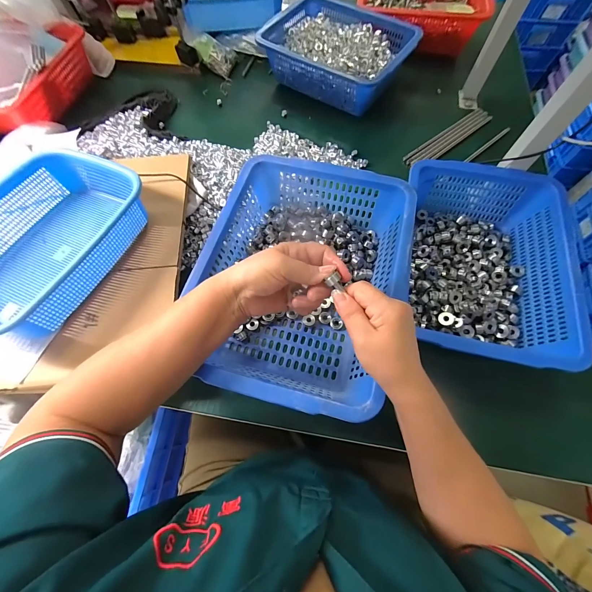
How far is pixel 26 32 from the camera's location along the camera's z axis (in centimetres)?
63.1

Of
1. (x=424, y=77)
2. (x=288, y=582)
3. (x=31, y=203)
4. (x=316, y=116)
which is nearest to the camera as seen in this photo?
(x=288, y=582)

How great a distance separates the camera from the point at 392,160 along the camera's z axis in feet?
1.95

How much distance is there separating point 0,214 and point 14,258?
0.07 metres

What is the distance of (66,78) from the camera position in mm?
637

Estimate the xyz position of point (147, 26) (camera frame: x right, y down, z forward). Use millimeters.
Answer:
(-387, -703, 732)

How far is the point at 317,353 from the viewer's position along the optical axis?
438 millimetres

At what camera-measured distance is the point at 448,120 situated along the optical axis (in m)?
0.63

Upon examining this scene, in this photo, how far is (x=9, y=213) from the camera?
43.6 cm

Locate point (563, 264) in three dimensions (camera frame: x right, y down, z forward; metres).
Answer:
(0.371, -0.044, 0.389)

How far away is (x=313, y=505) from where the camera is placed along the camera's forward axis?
0.23m

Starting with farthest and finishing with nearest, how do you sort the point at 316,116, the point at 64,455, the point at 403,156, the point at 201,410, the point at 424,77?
the point at 424,77 → the point at 316,116 → the point at 403,156 → the point at 201,410 → the point at 64,455

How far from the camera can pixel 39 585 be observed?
15.1 centimetres

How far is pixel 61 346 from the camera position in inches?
15.06

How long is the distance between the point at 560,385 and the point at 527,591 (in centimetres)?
35.3

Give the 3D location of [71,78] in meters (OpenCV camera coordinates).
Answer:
(-0.522, -0.506, 0.653)

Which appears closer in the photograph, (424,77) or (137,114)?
(137,114)

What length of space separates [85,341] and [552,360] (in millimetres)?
597

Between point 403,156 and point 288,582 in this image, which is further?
point 403,156

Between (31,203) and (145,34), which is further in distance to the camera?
(145,34)

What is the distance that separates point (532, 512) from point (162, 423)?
112.7cm

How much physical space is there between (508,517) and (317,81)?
788mm

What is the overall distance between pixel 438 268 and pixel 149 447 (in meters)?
0.76
